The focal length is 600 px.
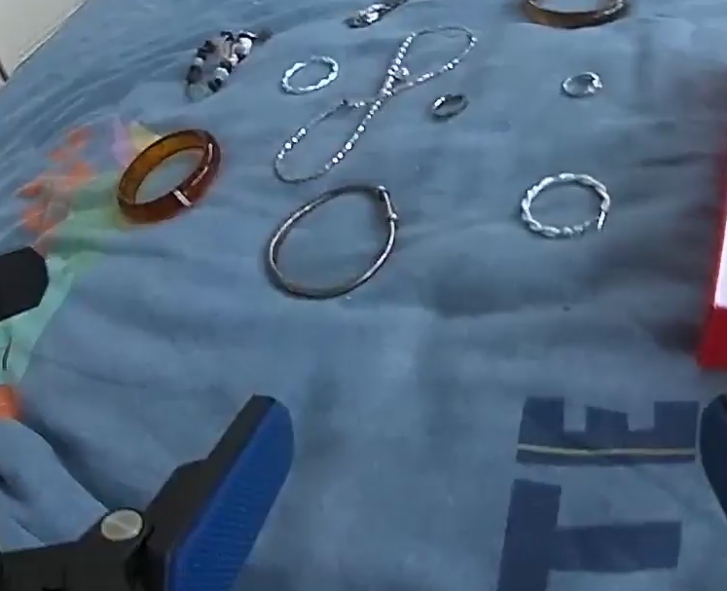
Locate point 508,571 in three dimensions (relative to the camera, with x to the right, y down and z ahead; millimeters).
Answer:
(45, 95, 185)

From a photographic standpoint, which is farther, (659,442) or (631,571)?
(659,442)

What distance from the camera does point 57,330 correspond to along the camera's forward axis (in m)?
0.327

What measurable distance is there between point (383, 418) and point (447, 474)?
3.8 cm

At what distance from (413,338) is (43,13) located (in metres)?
1.301

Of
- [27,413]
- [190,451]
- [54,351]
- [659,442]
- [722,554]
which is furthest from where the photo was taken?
[54,351]

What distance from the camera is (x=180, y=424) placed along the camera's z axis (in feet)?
0.856

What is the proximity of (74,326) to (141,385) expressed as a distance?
0.079m

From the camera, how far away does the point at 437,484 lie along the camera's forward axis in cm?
21.5

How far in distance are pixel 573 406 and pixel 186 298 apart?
213 mm

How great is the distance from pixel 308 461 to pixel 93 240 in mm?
244

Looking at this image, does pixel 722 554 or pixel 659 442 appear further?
pixel 659 442

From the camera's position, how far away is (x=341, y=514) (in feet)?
0.708

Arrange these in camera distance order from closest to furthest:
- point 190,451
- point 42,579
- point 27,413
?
point 42,579 < point 190,451 < point 27,413

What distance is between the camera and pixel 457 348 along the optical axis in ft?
0.851

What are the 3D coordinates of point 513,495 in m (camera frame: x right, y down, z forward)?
(0.052, 0.073, 0.205)

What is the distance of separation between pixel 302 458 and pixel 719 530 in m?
0.161

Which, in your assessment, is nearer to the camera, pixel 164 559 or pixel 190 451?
pixel 164 559

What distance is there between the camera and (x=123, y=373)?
0.291m

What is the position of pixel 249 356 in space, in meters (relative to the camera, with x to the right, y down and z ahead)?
(-0.055, 0.030, 0.285)

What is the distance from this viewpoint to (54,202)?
17.35 inches

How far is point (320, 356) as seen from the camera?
276mm

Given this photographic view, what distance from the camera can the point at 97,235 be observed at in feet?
1.269
